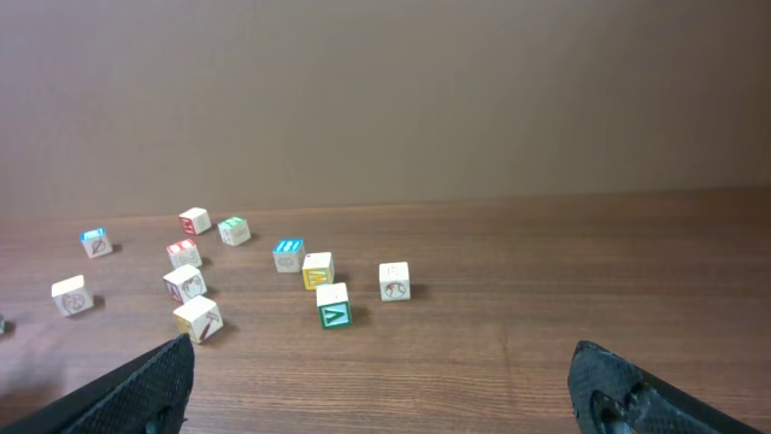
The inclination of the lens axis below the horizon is 26°.
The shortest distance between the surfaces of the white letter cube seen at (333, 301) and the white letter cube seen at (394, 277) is 36 millimeters.
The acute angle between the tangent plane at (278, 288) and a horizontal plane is 0°.
